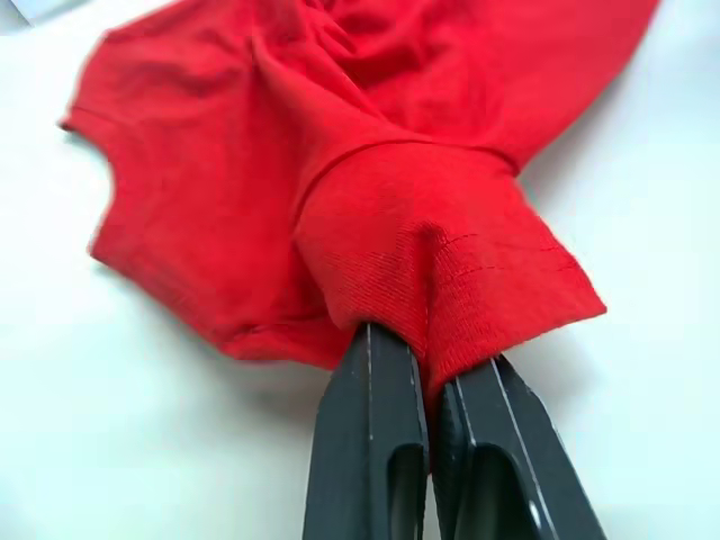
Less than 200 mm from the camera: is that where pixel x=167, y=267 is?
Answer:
yes
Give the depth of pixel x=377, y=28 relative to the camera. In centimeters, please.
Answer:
I'd say 22.5 cm.
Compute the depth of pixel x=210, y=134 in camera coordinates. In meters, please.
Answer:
Looks like 0.217 m.
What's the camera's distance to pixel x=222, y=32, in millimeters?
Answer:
The depth is 255 mm.
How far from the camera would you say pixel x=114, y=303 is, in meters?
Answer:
Around 0.187 m.
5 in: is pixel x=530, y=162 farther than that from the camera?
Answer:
yes
